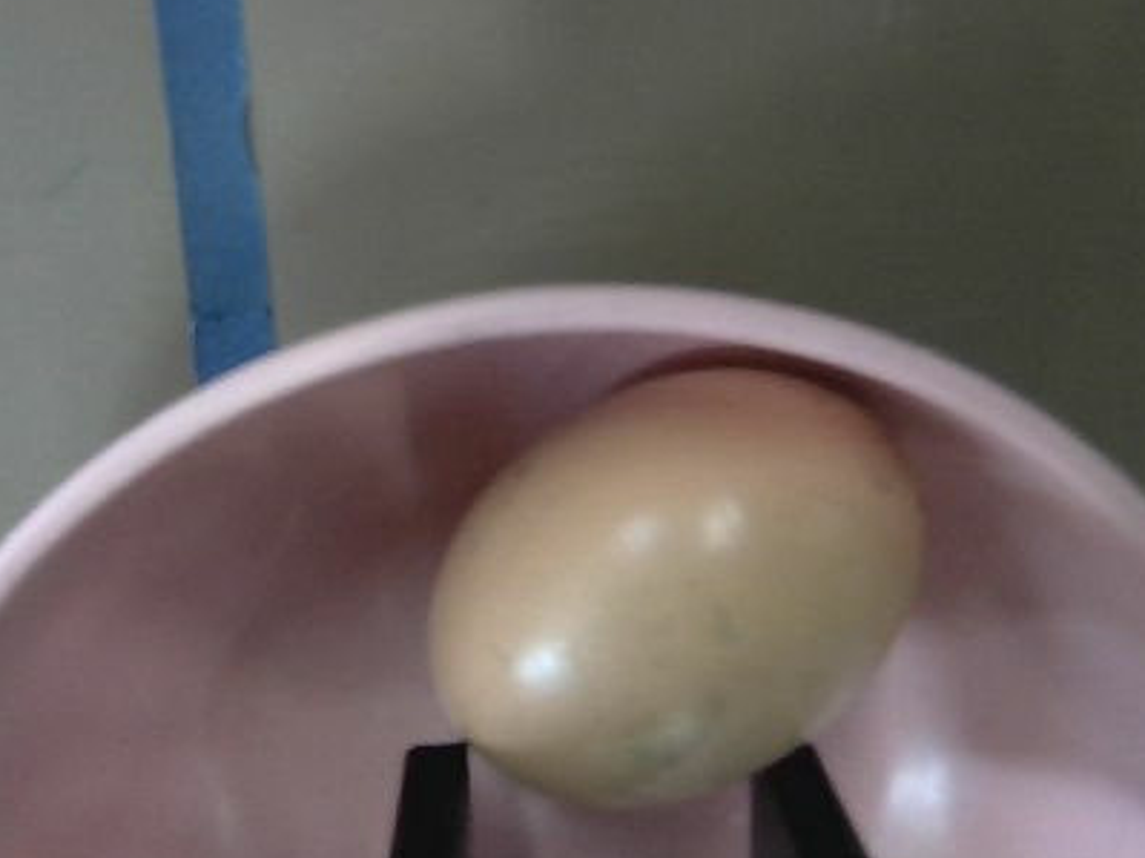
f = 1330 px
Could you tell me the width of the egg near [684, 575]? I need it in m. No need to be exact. 0.06 m
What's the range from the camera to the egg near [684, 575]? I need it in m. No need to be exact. 0.14 m
